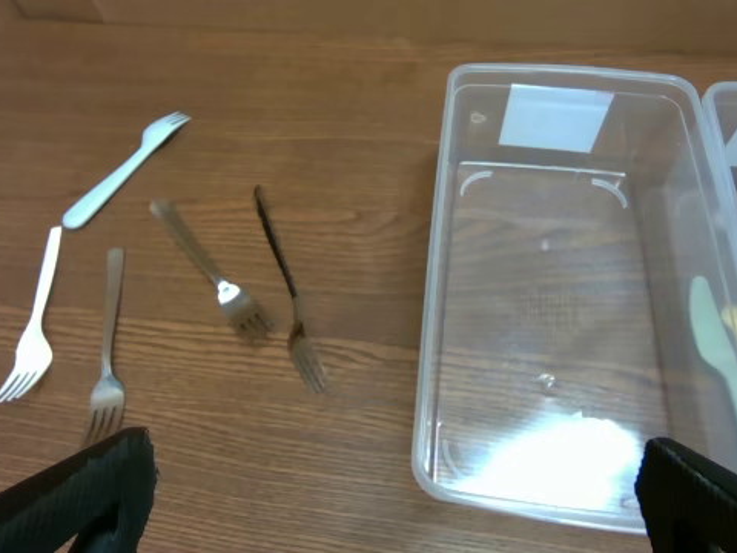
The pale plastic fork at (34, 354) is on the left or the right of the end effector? Left.
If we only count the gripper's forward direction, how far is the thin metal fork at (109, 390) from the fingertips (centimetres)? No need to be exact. Approximately 22 cm.
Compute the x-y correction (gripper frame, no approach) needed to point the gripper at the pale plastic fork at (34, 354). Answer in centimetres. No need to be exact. Left by 28 cm, down by 14 cm.
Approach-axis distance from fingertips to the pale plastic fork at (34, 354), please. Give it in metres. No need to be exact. Approximately 0.24 m.
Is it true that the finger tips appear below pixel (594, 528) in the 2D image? No.
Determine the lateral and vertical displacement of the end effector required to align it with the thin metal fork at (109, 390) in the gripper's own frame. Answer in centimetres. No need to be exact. Left by 21 cm, down by 16 cm.
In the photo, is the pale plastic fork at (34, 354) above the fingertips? Yes.
